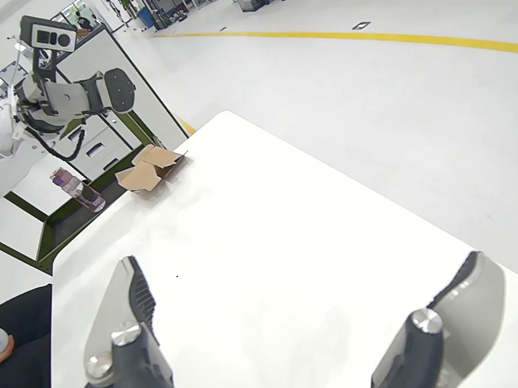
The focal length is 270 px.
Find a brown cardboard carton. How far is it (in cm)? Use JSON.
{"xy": [153, 162], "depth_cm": 63.7}
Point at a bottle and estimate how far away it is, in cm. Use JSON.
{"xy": [62, 178], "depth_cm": 91.6}
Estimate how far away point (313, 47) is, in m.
2.229
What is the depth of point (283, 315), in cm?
33.3
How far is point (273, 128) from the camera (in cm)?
174.1
